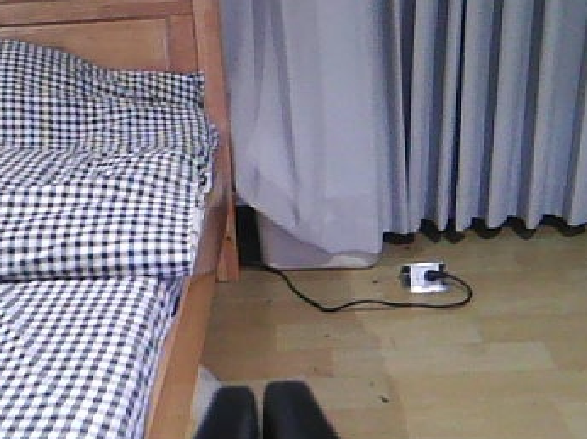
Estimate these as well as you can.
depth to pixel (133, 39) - 2.08 m.
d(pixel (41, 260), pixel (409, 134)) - 1.36 m.
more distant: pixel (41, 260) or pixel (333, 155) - Pixel (333, 155).
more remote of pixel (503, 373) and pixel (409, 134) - Pixel (409, 134).
